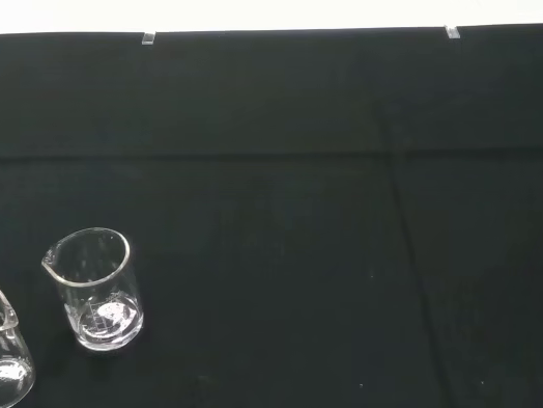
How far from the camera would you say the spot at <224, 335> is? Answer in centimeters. Roughly 60.4 centimeters.
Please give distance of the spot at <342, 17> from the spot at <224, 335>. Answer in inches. approx 27.1 inches
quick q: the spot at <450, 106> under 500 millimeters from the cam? No.
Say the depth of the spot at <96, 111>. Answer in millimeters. The camera is 884 millimeters from the spot at <96, 111>.
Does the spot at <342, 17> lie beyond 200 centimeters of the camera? No.
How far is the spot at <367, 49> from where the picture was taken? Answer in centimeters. Depth: 101.9 centimeters.
